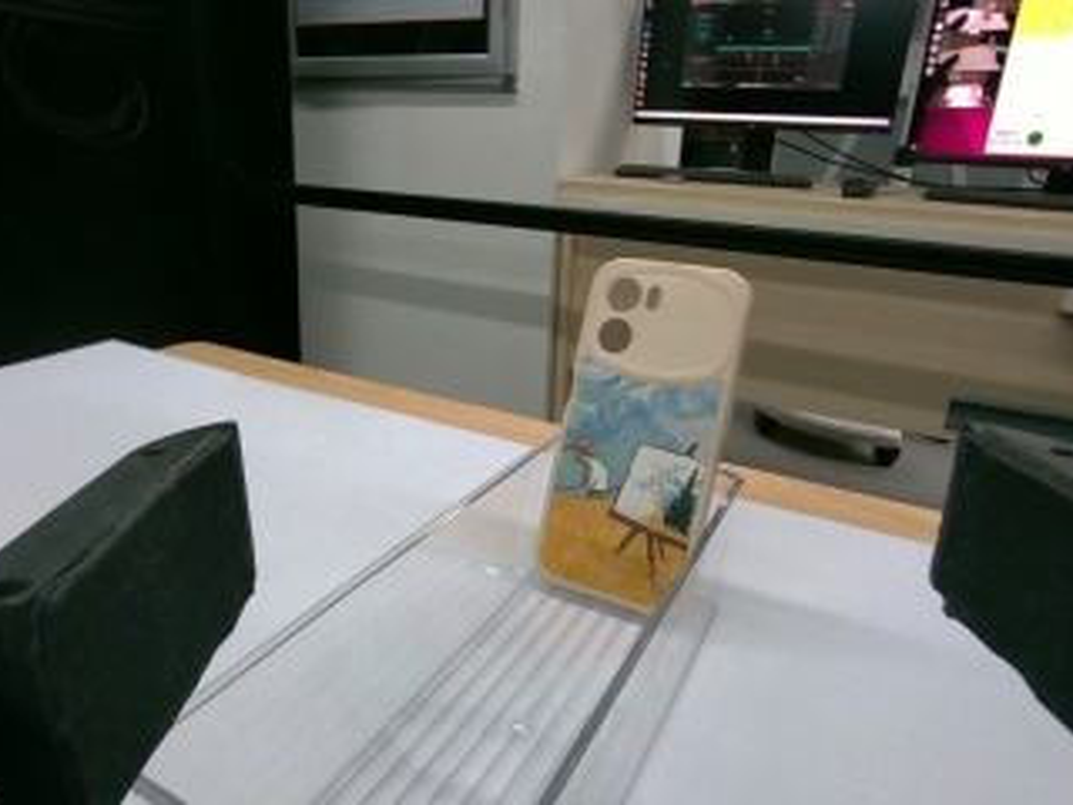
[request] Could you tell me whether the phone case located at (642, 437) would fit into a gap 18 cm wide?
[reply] Yes.
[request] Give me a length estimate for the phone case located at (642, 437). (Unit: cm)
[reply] Estimated 16.8 cm.
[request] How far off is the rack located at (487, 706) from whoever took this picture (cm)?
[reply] 29.0 cm from the camera.
